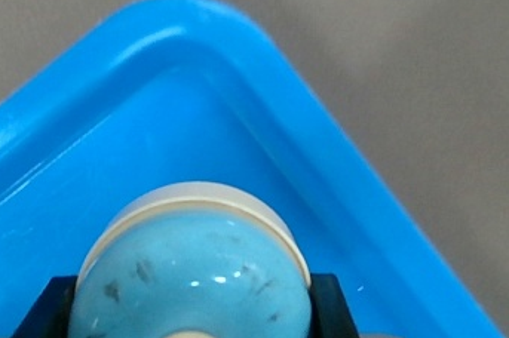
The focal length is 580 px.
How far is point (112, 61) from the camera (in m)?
0.176
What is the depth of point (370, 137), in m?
0.218
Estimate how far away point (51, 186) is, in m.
0.212
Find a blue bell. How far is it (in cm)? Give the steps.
Location: (190, 303)
Endpoints: (70, 312), (312, 312)
Size in pixels = 312 - 70 = 242 px
Actual size: about 5.4 cm
Distance from the camera = focal length * actual size / size in pixels = 580 * 5.4 / 242 = 12.9 cm
